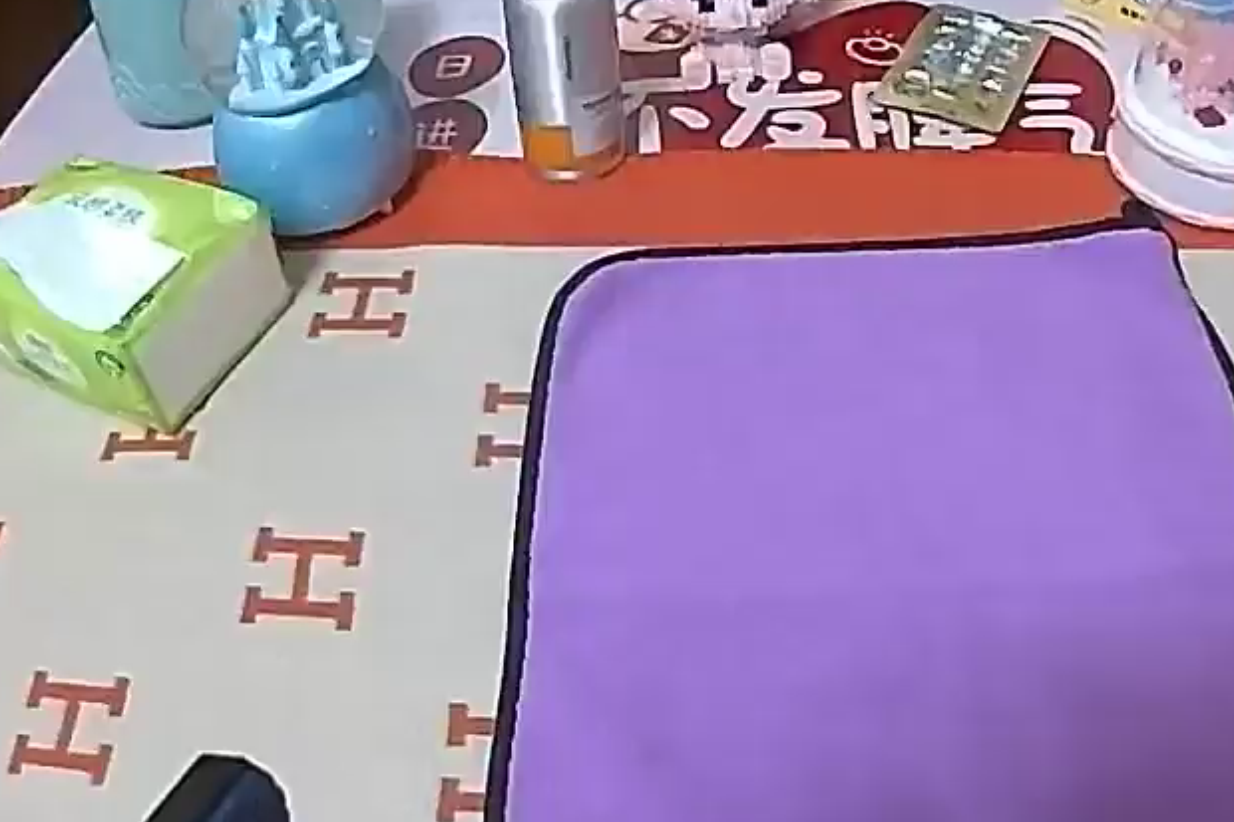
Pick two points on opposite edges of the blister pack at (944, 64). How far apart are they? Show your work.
Actual span ≈ 7.3 cm
Edge pixels: (900, 51), (1026, 88)
Apparent span = √((1026 - 900)² + (88 - 51)²) = 131 px
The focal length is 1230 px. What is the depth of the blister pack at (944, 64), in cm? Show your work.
Depth = focal length × actual span / apparent span = 1230 × 7.3 / 131 = 68.5 cm
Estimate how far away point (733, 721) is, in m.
0.398
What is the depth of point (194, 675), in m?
0.408
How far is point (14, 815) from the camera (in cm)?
36.5
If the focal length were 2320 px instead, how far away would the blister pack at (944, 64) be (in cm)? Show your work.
Depth = focal length × actual span / apparent span = 2320 × 7.3 / 131 = 129.3 cm
